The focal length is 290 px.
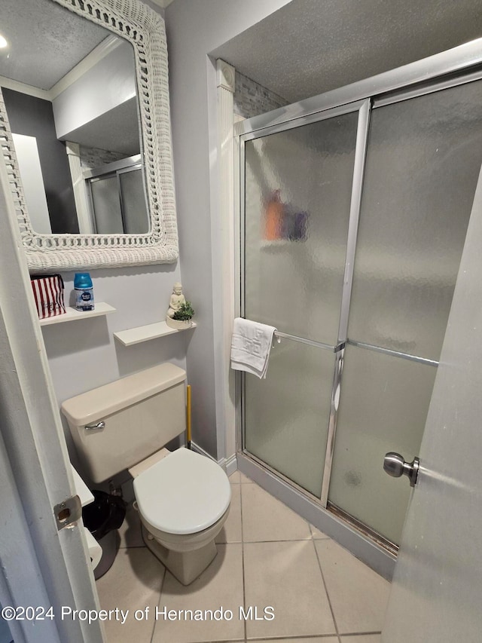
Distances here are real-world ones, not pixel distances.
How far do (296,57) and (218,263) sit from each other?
3.00ft

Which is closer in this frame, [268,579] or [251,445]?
[268,579]

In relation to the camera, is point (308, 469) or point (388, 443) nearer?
point (388, 443)

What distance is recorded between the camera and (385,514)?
1258mm

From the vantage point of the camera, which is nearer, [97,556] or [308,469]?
[97,556]

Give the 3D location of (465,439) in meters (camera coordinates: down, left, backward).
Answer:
(0.17, -0.33, -0.42)

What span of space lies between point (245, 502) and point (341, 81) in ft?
7.44

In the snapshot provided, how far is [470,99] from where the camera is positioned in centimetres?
82

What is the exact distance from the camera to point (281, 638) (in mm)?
1074

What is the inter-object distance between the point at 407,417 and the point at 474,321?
31.6 inches

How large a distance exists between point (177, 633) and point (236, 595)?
0.84ft

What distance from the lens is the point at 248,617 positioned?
1135 mm

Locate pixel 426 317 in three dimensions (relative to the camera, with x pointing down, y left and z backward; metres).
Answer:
(-0.01, -0.65, -1.00)

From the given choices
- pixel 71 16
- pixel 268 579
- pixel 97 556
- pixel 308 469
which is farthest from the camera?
pixel 308 469

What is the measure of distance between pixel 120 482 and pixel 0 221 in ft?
5.33

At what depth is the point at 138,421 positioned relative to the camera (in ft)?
4.43

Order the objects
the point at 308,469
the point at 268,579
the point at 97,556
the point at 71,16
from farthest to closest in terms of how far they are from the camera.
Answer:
the point at 308,469
the point at 268,579
the point at 71,16
the point at 97,556

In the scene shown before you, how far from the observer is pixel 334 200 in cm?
113

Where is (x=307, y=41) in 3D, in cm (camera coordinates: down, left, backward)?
(-108, -26, -111)

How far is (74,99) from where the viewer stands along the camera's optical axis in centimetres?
110

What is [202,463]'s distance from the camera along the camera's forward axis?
1329mm

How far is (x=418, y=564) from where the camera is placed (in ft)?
1.83

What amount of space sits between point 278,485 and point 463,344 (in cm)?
145
